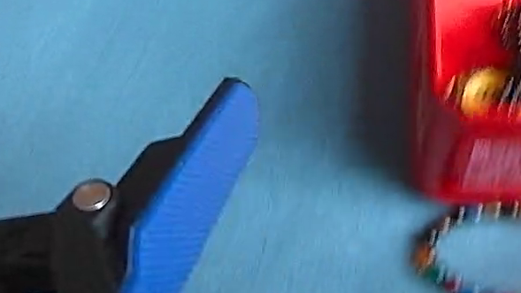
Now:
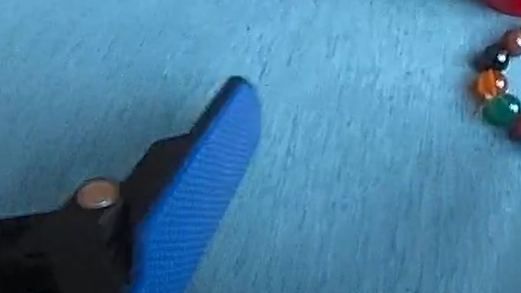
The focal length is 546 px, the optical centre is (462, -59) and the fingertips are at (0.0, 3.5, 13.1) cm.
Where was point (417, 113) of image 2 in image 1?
[369, 277]
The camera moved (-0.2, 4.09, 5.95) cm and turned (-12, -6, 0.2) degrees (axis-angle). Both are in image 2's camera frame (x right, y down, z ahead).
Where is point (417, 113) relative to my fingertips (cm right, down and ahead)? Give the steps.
Match in image 1: (369, 277)
Lens distortion: too large to triangulate
Depth by eye ≈ 13.9 cm
Right of the camera ≈ -1.2 cm
Down from the camera ≈ 4.6 cm
Offset = (right, down, depth) - fingertips = (-1.2, 4.6, 13.9) - (0.0, 3.5, 13.1) = (-1.2, 1.1, 0.8) cm
Between the fingers? maybe
